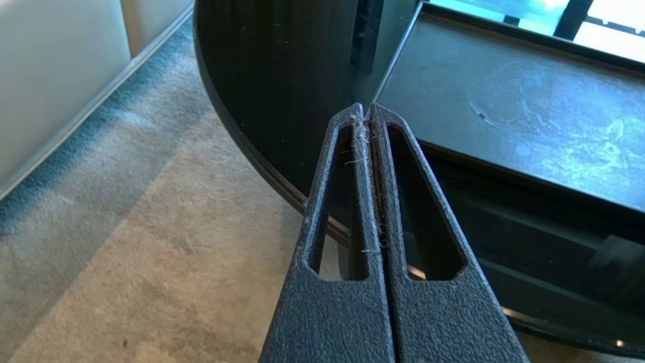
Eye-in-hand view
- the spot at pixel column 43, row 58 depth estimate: 78.8 centimeters
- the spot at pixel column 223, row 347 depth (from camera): 81.7 centimeters
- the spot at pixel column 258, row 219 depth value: 97.2 centimeters
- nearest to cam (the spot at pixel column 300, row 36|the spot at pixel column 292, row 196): the spot at pixel column 292, row 196
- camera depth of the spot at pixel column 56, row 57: 81.6 centimeters
